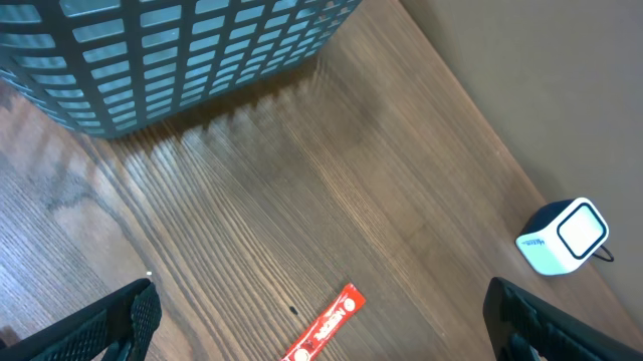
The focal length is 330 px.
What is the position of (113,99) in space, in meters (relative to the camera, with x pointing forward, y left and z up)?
(0.264, 0.171, 0.067)

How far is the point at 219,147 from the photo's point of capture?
16.13 inches

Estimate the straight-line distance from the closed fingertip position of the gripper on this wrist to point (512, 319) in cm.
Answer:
5.1

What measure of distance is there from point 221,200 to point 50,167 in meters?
0.17

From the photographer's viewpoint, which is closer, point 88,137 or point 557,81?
point 88,137

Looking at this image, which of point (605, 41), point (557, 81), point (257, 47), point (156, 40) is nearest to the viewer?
point (156, 40)

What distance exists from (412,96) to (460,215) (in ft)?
0.72

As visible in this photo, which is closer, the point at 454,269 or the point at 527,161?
the point at 454,269

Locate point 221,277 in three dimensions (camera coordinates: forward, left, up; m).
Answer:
(0.371, 0.115, -0.110)

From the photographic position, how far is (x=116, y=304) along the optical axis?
77mm

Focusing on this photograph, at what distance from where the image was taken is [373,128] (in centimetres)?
51.8

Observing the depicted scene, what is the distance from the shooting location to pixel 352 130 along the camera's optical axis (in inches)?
19.69

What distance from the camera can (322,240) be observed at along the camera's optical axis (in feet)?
1.42

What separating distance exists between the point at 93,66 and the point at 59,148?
0.19m

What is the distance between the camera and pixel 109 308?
0.244 feet

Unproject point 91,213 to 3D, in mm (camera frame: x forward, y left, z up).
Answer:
(338, 241, -33)

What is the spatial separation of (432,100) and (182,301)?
20.06 inches

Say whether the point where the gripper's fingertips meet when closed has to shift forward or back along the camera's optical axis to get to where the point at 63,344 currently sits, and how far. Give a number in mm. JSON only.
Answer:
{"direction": "back", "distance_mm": 33}

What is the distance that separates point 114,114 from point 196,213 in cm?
13.7

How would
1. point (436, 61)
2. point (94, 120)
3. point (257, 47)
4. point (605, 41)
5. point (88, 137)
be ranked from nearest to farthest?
1. point (94, 120)
2. point (257, 47)
3. point (88, 137)
4. point (605, 41)
5. point (436, 61)

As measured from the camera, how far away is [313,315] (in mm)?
402

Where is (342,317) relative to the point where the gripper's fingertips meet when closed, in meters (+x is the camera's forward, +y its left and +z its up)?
(0.314, -0.026, -0.138)

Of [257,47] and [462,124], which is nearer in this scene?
[257,47]

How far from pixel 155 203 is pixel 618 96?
2.208 feet

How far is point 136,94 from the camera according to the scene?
0.903 ft

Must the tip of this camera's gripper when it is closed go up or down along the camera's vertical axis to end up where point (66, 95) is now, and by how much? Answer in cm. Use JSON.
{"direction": "up", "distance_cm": 9.5}

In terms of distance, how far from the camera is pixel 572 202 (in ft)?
1.81
